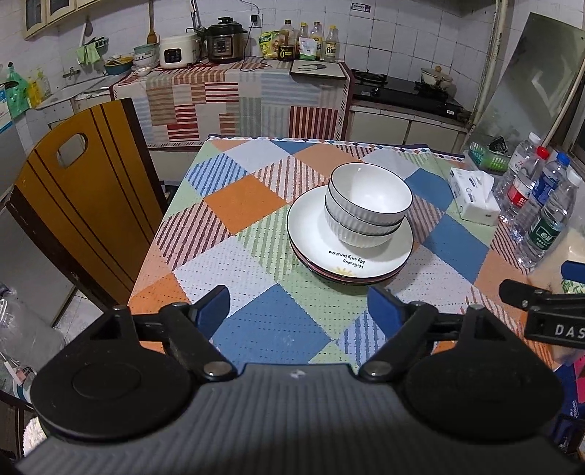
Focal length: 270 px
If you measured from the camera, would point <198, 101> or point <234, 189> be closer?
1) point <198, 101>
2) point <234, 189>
2
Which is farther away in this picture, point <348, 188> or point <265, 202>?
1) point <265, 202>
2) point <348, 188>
1
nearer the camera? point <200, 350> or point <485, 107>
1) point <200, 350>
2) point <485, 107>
1
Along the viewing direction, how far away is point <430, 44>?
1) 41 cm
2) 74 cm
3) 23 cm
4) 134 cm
4
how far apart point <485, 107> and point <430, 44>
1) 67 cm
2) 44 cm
1
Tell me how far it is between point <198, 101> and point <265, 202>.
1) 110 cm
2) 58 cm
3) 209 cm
1
